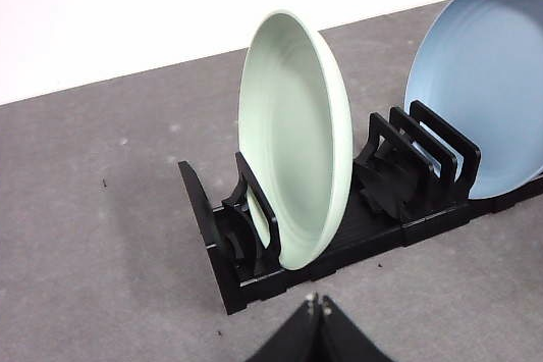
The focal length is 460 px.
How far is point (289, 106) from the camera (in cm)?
39.9
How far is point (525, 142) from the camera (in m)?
0.405
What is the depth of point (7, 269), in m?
0.434
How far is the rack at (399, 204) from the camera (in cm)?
44.6
